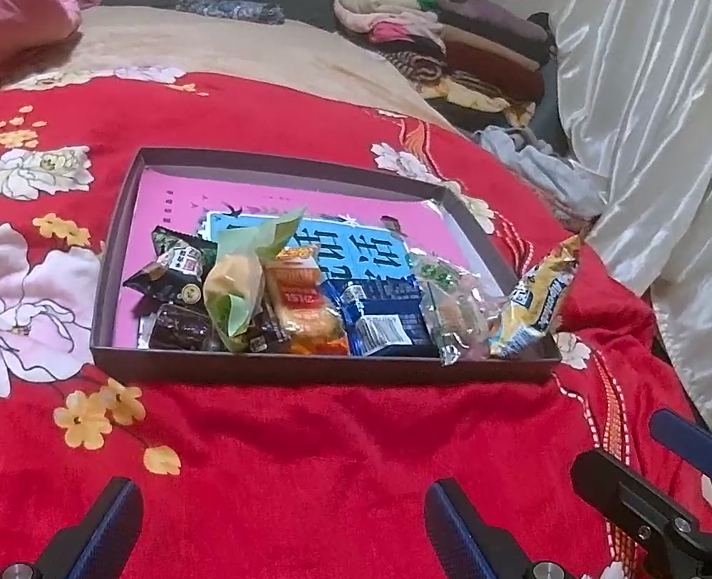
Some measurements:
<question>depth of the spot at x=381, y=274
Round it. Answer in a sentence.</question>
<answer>Its depth is about 0.34 m.</answer>
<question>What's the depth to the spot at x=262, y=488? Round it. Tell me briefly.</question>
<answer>0.19 m, roughly.</answer>
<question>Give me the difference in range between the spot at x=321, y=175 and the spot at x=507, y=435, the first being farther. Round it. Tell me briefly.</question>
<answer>About 0.14 m further away.</answer>
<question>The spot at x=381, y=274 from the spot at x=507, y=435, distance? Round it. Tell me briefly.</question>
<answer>0.15 m</answer>
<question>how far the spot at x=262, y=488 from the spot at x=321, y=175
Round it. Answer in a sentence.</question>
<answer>My estimate is 0.30 m.</answer>
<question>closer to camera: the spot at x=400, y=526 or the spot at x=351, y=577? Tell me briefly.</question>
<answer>The spot at x=351, y=577, by the look of it.</answer>
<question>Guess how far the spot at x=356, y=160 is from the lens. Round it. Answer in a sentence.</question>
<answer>That's 0.51 m.</answer>
